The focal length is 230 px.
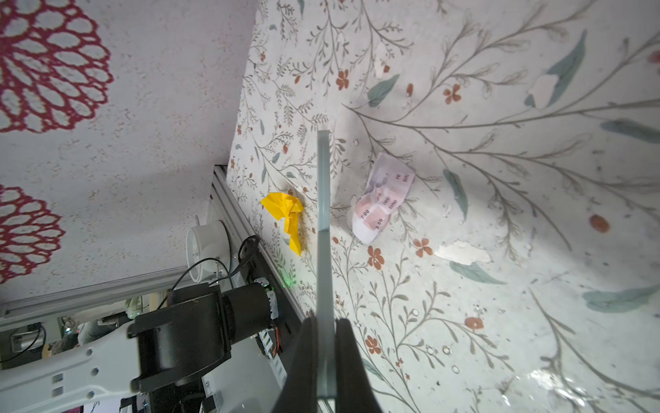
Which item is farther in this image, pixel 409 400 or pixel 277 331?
pixel 277 331

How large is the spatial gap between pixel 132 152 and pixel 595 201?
57.6 cm

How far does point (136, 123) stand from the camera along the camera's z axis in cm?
39.7

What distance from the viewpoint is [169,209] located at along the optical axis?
51.3cm

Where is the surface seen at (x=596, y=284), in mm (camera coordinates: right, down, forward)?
(132, 38, 114)

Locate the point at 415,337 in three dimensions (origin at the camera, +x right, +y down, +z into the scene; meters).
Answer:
(0.070, 0.102, 0.185)

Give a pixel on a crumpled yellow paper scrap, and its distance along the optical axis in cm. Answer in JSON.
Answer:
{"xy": [285, 212], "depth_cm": 28.8}

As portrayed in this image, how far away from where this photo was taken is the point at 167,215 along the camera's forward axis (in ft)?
1.698

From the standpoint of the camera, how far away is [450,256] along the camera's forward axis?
0.533ft

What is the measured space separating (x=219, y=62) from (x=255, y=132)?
0.542 feet

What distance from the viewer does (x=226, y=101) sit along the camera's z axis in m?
0.463

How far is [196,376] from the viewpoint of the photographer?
0.777ft

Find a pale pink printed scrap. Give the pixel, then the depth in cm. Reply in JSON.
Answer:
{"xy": [383, 200], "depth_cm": 18.9}

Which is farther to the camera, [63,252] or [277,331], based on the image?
[63,252]

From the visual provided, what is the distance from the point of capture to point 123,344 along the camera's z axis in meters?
0.221

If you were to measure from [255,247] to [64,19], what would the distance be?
0.371 metres

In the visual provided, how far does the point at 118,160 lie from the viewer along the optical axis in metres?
0.409

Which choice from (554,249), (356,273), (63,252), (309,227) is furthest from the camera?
(63,252)

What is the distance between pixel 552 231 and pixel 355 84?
7.02 inches
